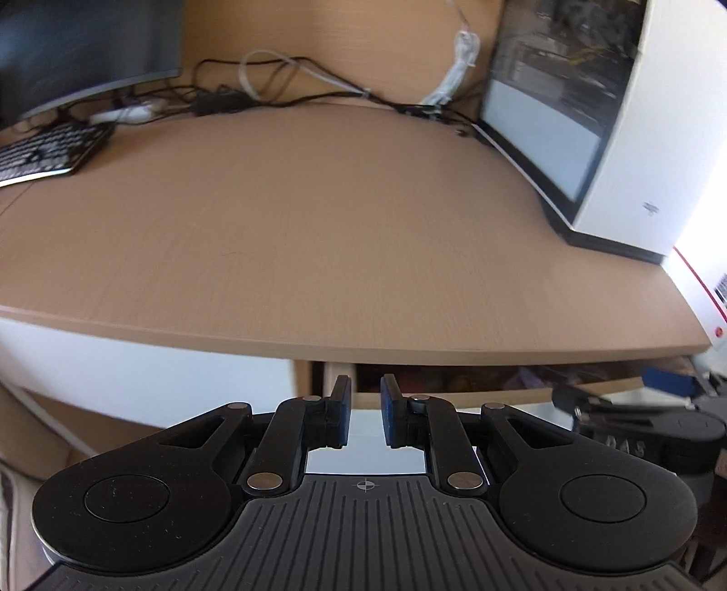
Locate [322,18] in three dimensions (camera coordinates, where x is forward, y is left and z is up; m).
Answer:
(0.420, 0.075, 0.487)

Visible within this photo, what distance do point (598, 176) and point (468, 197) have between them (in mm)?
143

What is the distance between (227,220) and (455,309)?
0.195 m

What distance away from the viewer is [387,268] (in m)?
0.246

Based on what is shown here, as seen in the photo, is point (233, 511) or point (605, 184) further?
point (605, 184)

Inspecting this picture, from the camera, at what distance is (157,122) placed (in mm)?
445

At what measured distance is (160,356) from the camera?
0.201m

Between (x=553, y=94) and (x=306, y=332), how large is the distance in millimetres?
360

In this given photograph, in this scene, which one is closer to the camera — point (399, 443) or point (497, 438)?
point (497, 438)

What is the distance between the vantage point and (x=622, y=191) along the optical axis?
0.249 metres

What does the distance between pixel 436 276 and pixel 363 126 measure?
1.104 ft

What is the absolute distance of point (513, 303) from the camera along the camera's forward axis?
240 mm

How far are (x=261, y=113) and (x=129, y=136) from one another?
22.6 cm

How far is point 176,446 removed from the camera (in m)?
0.070

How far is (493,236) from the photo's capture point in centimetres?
29.5

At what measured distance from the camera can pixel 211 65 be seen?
18.19 inches

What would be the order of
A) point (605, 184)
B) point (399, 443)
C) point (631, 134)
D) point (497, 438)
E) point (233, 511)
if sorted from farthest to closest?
1. point (605, 184)
2. point (631, 134)
3. point (399, 443)
4. point (497, 438)
5. point (233, 511)

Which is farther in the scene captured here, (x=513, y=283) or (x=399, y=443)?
(x=513, y=283)

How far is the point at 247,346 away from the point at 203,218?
141 mm

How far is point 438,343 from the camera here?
20.8 centimetres

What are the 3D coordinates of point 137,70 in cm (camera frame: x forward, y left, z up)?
(35.7, 37.4, 38.5)

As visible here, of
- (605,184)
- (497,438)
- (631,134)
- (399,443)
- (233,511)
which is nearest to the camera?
(233,511)

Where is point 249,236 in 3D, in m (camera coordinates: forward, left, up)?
(0.252, 0.092, 0.056)
